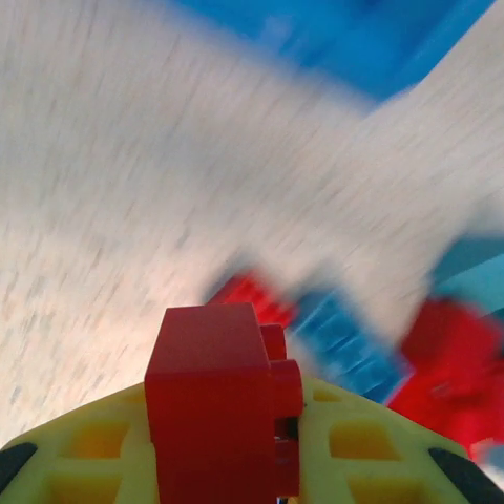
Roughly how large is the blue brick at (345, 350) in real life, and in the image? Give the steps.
Real span ~ 6.7 cm
Opposite edges: (299, 299), (388, 396)
Span in the image = sqrt((388 - 299)**2 + (396 - 299)**2) = 132 px
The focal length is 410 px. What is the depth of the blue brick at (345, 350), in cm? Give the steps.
Depth = focal length * real span / span in the image = 410 * 6.7 / 132 = 20.8 cm
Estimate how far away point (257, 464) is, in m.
0.06
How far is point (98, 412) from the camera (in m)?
0.07
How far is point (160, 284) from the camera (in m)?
0.20
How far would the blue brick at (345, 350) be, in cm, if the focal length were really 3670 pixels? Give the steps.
Depth = focal length * real span / span in the image = 3670 * 6.7 / 132 = 186.3 cm
